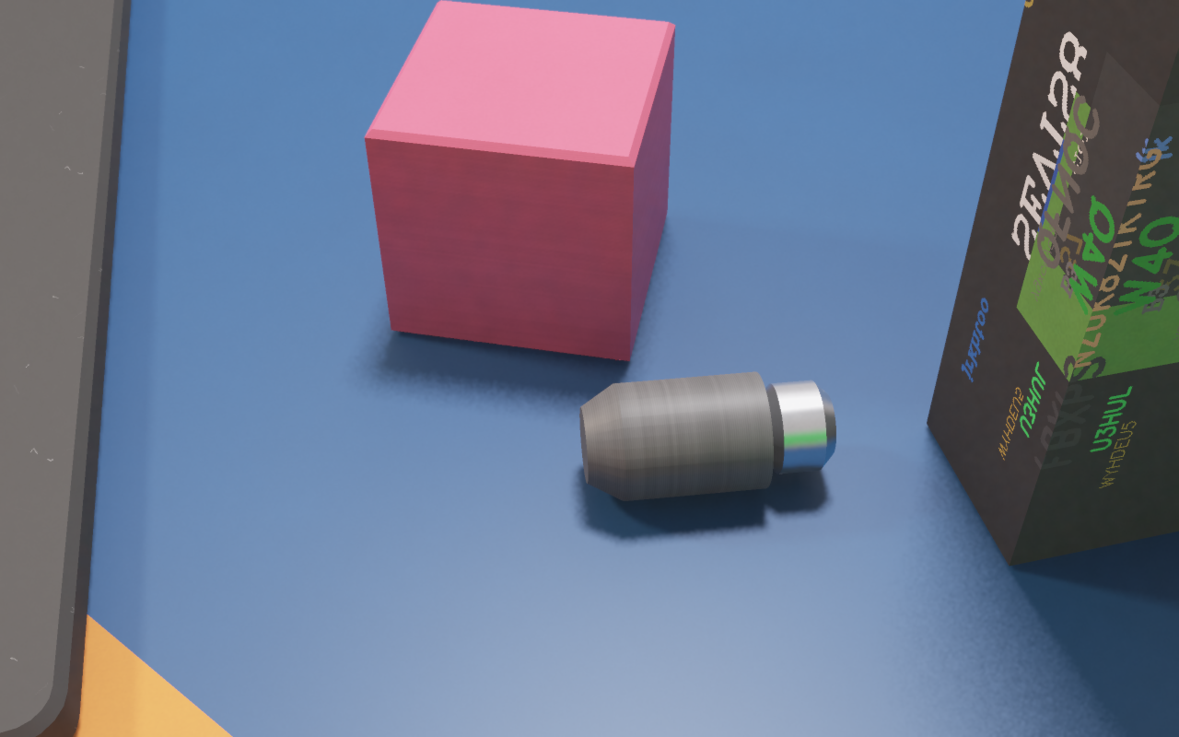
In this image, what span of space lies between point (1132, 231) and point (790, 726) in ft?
0.336

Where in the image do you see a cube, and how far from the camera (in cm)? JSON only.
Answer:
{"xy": [524, 177], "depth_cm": 28.3}

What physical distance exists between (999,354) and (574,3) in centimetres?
21.9

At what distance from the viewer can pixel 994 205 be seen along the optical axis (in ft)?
0.827

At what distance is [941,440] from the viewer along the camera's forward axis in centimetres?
29.2

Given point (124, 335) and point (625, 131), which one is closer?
point (625, 131)

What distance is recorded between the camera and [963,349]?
0.902ft

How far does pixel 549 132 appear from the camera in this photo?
0.282 metres

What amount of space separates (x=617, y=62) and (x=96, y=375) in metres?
0.131

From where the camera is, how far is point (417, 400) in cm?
30.6

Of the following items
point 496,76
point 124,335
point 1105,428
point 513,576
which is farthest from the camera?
point 124,335

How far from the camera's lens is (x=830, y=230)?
34.8 centimetres

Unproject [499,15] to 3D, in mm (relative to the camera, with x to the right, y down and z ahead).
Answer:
(-20, -80, 316)

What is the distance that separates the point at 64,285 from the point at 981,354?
201mm

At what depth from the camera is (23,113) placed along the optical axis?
1.200ft

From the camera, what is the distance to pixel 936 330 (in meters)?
0.322

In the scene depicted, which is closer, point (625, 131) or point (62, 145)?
point (625, 131)

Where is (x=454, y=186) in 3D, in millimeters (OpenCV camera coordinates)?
(-28, -38, 288)
